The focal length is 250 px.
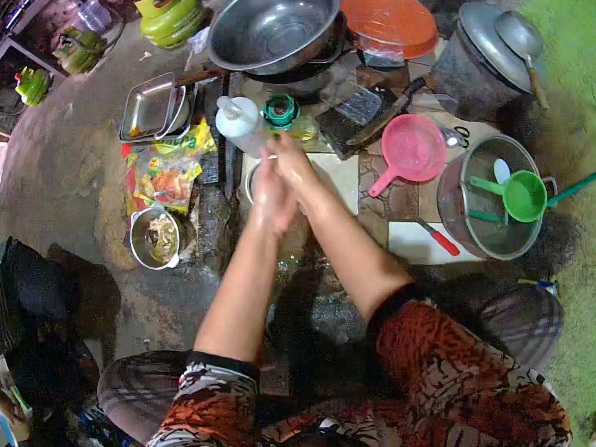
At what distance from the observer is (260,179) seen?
39.1cm

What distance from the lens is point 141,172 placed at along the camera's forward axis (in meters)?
0.686

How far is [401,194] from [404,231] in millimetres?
127

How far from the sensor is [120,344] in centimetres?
69.6

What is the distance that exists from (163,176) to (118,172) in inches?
9.51

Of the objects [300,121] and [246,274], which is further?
[300,121]

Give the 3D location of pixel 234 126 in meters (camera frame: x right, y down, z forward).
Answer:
(-0.145, -0.220, 0.528)

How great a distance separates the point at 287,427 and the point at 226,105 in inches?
22.42

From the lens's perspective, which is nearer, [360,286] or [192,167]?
[360,286]

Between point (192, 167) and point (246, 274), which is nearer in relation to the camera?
point (246, 274)

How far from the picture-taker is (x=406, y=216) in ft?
2.398

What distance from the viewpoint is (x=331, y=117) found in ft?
2.334

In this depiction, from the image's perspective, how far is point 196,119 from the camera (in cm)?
67.8

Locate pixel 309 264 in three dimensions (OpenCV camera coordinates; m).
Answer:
(0.036, 0.127, 0.775)

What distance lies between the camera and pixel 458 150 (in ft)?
2.230

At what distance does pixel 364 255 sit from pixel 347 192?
437mm

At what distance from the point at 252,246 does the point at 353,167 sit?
49.9 centimetres

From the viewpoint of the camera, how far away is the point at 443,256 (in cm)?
70.8

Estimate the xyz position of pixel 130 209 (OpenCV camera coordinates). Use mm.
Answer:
(-565, -44, 706)

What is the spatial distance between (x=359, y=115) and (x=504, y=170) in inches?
18.60

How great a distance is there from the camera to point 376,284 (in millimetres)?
331
